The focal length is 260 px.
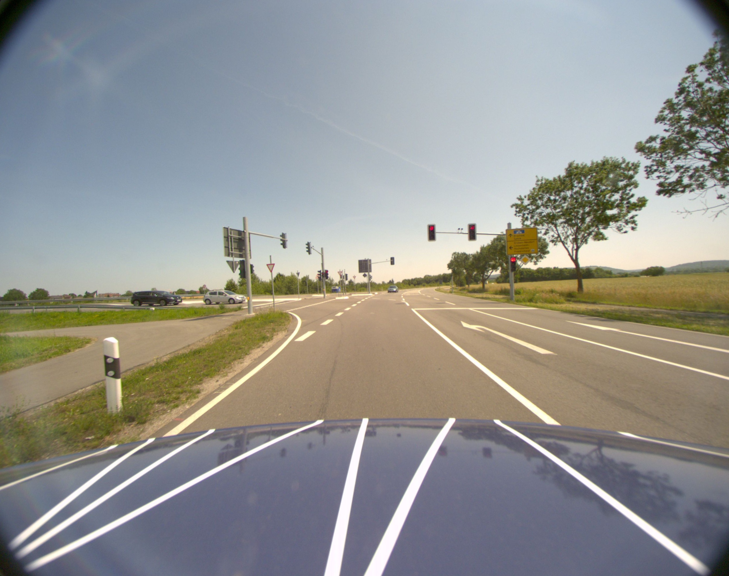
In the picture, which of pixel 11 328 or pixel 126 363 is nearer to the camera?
pixel 126 363

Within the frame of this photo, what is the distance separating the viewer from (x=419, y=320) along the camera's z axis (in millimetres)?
11619

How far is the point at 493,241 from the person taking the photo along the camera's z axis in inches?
1493

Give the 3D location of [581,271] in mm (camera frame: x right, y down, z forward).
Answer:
(20358, -1791, 24146)

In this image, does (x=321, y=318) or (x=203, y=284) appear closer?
(x=321, y=318)

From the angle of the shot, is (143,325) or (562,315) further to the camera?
(143,325)

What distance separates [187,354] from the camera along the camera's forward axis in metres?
7.63

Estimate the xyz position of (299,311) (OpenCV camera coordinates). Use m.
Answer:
(-4.53, 1.38, 17.44)

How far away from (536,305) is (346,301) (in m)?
15.4

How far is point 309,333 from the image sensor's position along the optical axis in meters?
9.23

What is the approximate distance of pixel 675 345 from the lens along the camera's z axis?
6381mm

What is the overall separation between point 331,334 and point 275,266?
7230 millimetres

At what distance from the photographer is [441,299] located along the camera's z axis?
2531 centimetres

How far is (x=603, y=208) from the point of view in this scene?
75.5 feet

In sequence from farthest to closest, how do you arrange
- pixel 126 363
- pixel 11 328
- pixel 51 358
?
pixel 11 328 → pixel 51 358 → pixel 126 363

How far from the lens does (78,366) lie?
6915 mm

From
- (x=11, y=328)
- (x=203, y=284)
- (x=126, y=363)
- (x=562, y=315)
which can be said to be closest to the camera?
(x=126, y=363)

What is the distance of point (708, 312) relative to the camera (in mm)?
13106

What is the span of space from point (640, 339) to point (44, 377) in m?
15.2

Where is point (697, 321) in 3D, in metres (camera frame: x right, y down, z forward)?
(13.88, 1.26, 10.72)

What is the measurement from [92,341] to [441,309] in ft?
55.7

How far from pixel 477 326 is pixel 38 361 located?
13931mm

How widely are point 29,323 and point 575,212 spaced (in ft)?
153
